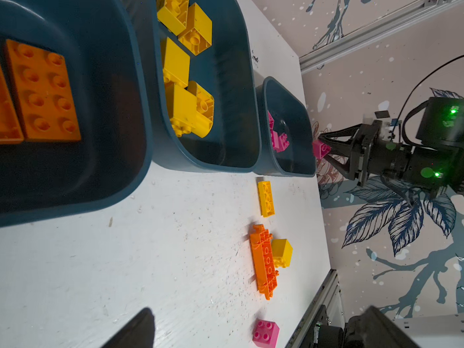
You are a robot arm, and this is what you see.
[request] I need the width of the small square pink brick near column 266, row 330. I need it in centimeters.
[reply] 3.8 cm
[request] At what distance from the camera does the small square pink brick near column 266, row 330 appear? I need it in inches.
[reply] 13.8 in
